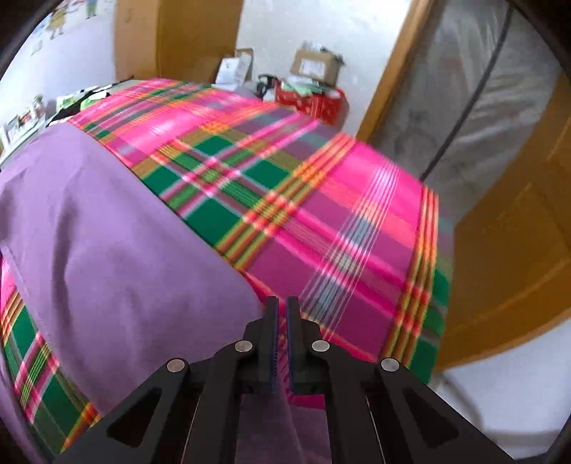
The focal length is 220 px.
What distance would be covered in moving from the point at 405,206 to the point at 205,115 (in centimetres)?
29.3

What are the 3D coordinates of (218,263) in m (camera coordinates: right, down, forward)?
(-0.043, 0.012, 0.139)

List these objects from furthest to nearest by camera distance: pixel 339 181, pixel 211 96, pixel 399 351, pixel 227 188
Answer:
pixel 211 96 → pixel 339 181 → pixel 227 188 → pixel 399 351

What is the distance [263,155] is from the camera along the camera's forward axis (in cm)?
22.3

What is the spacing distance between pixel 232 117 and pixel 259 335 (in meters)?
0.29

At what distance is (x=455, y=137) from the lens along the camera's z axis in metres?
0.86

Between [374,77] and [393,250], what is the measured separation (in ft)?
3.35

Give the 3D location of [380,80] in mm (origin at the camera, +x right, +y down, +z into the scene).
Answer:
(444, -760, 731)

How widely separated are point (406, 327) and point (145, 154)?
30.8 centimetres

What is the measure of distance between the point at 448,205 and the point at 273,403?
5.123ft

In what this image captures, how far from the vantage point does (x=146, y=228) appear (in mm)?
140

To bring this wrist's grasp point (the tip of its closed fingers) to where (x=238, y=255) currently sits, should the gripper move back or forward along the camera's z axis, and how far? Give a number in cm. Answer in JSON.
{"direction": "forward", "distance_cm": 2.5}

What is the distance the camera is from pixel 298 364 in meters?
0.07

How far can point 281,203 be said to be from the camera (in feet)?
0.62

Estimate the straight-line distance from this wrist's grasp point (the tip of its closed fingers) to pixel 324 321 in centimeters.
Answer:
3.1

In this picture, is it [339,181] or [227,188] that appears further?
[339,181]

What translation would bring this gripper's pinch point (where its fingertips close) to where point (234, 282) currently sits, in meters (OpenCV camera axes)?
(-0.032, -0.013, 0.005)

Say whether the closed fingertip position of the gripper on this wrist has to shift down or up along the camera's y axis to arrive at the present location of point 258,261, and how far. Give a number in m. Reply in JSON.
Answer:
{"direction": "up", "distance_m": 0.025}

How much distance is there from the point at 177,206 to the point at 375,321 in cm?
18.1

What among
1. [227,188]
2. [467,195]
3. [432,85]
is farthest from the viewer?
[467,195]

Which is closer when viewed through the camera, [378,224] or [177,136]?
[378,224]

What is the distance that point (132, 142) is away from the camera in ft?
0.69

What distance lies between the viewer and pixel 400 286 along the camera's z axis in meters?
0.16

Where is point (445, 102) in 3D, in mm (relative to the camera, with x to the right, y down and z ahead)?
(878, -778, 763)

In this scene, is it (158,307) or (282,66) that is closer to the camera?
(158,307)

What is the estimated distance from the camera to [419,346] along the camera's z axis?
0.448ft

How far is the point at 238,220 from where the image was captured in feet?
0.56
